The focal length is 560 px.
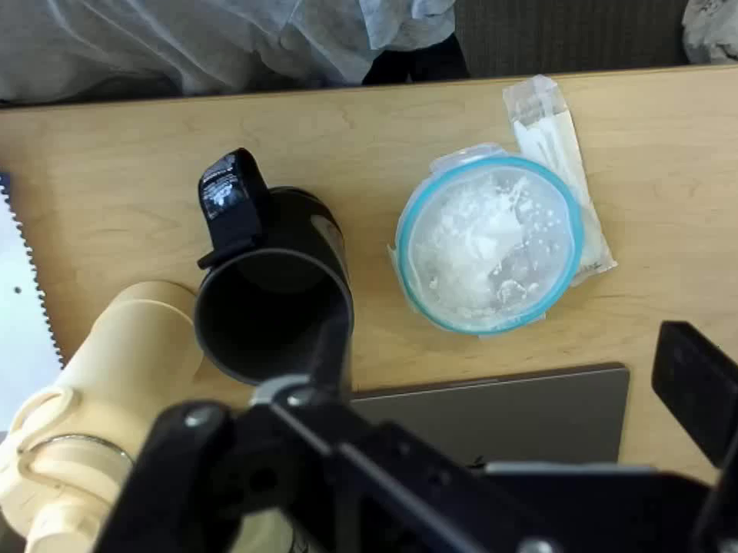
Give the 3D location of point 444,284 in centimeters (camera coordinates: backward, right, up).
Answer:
(-48.6, 6.6, -0.7)

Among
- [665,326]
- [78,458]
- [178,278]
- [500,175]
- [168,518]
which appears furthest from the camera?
[178,278]

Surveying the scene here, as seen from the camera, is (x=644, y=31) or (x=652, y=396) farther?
(x=644, y=31)

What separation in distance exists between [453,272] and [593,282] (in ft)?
0.64

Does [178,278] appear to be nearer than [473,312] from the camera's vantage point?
No

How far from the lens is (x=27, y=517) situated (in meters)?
0.35

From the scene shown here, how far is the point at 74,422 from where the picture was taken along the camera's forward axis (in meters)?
0.37

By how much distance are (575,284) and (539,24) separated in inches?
38.06

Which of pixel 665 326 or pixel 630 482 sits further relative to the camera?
pixel 665 326

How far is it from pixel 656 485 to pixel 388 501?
45mm

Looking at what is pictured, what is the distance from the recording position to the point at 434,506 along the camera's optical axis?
79 mm

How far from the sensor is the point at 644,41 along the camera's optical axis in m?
1.32

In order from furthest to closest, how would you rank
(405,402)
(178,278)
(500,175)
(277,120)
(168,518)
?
(405,402), (178,278), (277,120), (500,175), (168,518)

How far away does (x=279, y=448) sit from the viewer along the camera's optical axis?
11.3 cm

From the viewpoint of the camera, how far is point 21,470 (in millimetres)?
346

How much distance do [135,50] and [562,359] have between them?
516mm

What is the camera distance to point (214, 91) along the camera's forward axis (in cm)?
50.1

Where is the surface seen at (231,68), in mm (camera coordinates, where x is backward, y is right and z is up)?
(-489, -117, 178)

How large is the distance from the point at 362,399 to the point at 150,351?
234 mm

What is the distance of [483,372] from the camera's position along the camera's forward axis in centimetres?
61.9

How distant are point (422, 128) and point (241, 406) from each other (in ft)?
1.14

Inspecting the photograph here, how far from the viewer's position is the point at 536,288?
0.49m

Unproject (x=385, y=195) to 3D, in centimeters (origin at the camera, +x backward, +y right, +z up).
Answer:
(-53.1, 1.6, 7.6)
